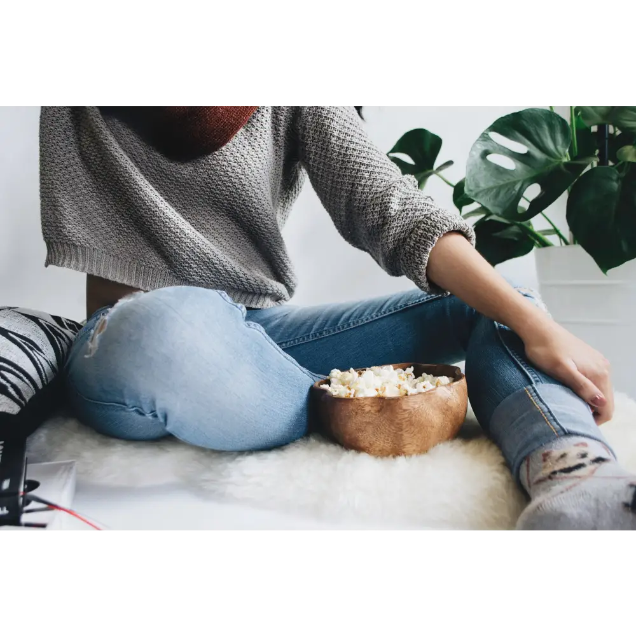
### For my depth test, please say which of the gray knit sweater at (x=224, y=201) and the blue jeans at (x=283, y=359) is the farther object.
gray knit sweater

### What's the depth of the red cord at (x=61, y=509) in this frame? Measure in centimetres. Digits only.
92.1

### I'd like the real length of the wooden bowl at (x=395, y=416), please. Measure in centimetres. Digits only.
18.5

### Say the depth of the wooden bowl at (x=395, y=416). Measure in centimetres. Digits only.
101.6

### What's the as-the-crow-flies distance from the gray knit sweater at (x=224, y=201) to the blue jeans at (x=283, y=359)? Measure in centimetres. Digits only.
34.7

